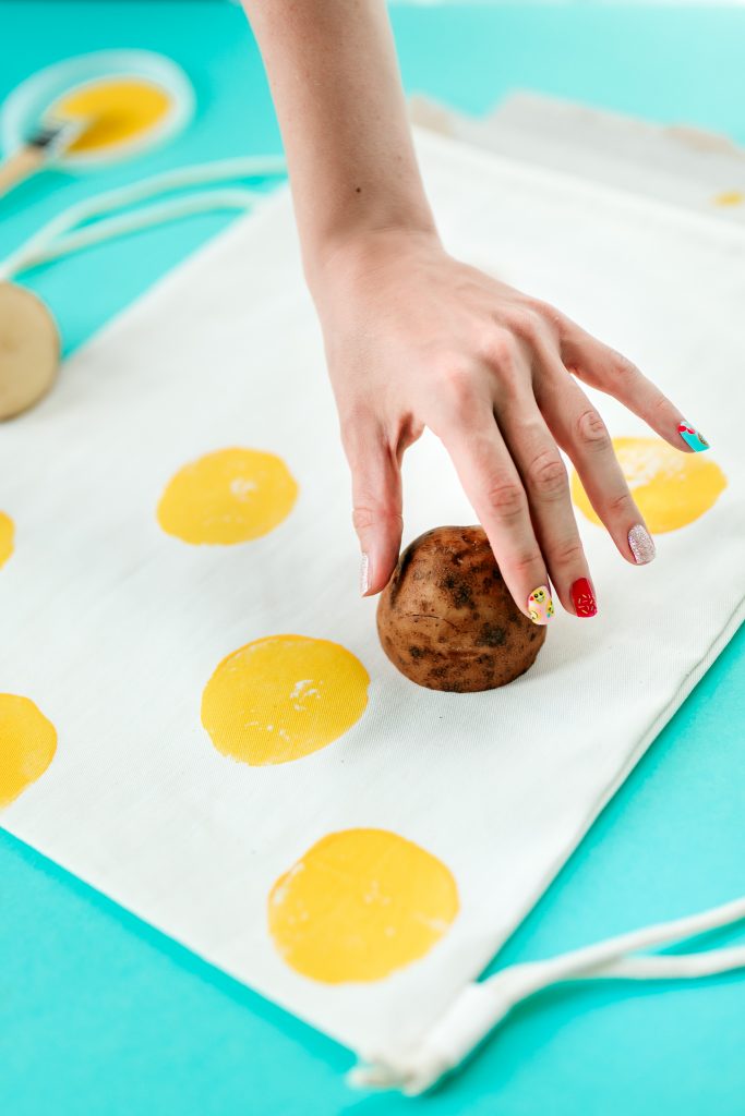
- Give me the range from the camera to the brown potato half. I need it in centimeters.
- 56.7 centimetres.
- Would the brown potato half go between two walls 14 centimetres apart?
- Yes.
